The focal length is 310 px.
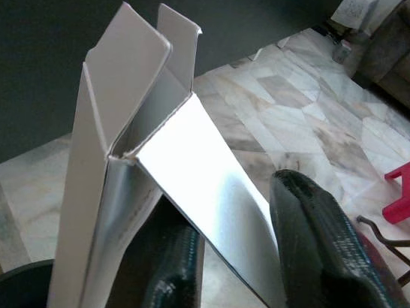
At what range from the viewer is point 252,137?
1299 millimetres

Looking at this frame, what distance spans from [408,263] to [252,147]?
732 mm

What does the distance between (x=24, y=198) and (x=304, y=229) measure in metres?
0.91

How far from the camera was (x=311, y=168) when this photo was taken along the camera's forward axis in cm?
133.4

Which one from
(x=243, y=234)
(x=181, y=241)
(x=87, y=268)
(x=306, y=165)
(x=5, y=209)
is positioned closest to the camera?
(x=181, y=241)

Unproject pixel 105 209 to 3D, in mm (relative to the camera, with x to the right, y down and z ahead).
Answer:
(-28, 16, 86)

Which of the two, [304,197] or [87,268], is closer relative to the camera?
[304,197]

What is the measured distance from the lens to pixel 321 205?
0.07 meters

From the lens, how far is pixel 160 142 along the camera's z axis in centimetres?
7.3

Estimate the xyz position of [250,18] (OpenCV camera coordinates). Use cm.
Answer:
(14.7, -43.6, 98.0)

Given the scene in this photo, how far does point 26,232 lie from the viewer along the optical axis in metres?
0.77

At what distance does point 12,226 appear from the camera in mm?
770

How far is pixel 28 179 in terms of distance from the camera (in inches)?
33.46

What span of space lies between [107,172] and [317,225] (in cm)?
5.3

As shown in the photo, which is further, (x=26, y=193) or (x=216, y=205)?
(x=26, y=193)

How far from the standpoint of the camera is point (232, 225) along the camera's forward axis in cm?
8.2

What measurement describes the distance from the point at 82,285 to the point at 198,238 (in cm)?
6.8
